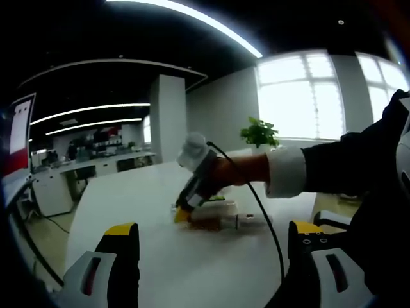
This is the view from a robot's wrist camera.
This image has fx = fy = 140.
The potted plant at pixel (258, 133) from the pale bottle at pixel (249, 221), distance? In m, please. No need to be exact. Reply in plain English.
Straight-line distance, the potted plant at pixel (258, 133) to the pale bottle at pixel (249, 221): 1.0 metres.

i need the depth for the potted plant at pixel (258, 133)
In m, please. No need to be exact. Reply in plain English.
The picture puts the potted plant at pixel (258, 133) at a depth of 1.1 metres.

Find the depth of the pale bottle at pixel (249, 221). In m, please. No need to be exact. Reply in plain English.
Judging by eye, the pale bottle at pixel (249, 221) is 0.3 metres from the camera.

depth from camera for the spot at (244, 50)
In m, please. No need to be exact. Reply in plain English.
The camera is separated from the spot at (244, 50) by 2.1 metres.

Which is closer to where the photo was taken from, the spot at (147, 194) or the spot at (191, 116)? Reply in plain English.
Of the spot at (147, 194) and the spot at (191, 116), the one in front from the camera's view is the spot at (147, 194).

